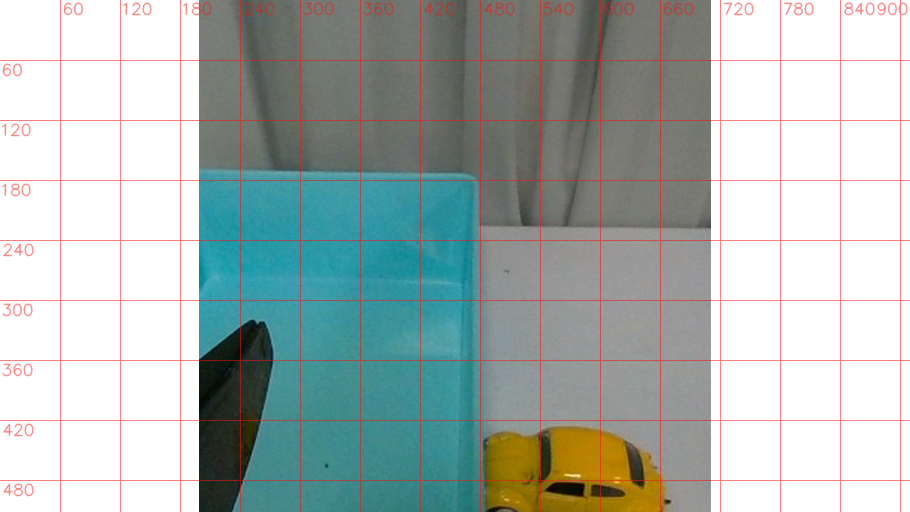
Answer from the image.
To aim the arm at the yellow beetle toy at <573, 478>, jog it 56 mm right and 213 mm down.
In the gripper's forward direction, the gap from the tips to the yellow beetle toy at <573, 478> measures 120 mm.
